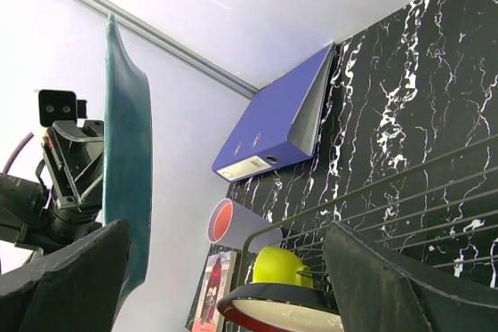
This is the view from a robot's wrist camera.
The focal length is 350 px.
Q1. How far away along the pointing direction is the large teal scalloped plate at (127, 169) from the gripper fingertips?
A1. 3.4 cm.

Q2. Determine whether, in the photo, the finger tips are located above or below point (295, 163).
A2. Below.

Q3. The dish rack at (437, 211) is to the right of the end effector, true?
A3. Yes.

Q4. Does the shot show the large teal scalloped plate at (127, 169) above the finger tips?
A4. Yes.

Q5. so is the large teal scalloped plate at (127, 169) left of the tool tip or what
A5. Yes.

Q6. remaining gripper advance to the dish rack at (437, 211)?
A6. 16.5 cm.

